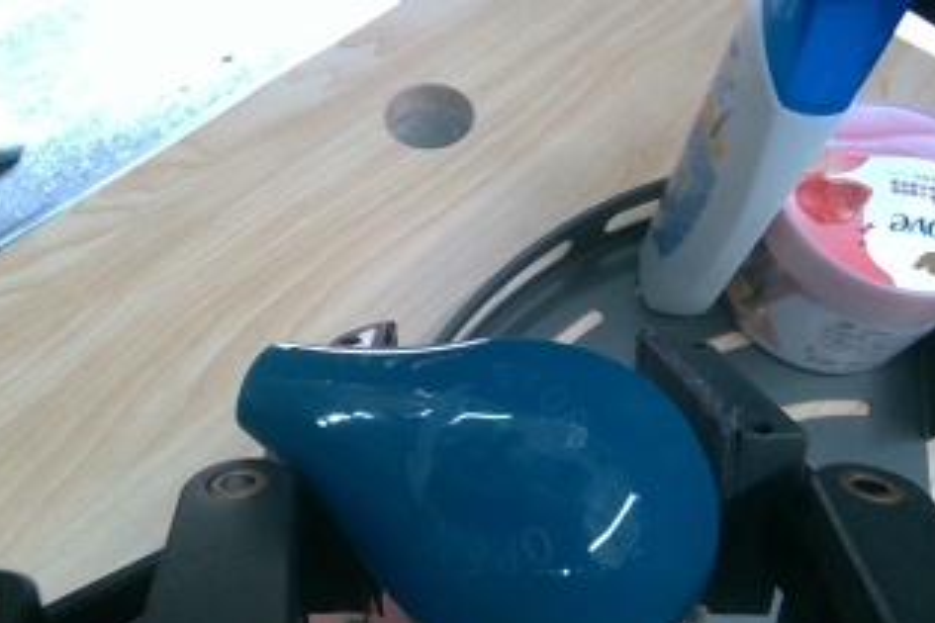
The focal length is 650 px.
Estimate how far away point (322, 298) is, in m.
0.311
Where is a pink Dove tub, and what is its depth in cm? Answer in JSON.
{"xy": [900, 232], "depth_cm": 23.8}
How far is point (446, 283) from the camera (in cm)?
31.4
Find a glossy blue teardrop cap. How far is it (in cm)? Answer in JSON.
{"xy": [497, 461], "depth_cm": 7.3}
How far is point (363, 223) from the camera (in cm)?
33.0
